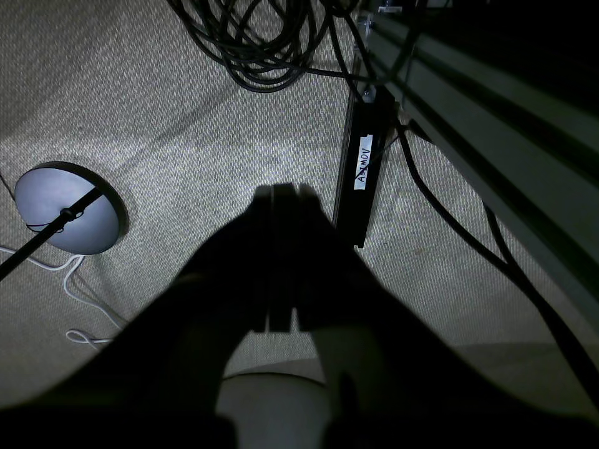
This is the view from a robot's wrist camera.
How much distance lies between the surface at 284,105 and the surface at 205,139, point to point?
~11 centimeters
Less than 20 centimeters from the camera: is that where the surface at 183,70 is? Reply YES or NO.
NO
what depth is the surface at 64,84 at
~41 centimeters
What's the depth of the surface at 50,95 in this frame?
~42 centimeters
